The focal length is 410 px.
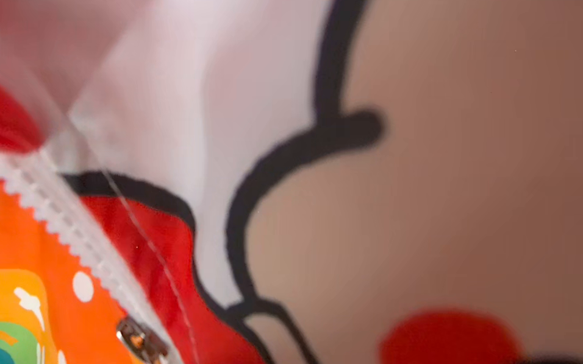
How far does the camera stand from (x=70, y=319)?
0.11 m

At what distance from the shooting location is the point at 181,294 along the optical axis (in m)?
0.08

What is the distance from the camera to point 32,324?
0.455 feet

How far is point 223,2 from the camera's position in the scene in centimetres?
4.9

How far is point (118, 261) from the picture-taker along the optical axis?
84 millimetres

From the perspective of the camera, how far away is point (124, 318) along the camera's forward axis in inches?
3.67

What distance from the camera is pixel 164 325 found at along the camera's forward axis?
0.09 metres

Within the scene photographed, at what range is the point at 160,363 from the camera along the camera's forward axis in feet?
0.29

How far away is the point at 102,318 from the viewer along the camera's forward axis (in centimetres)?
10.0
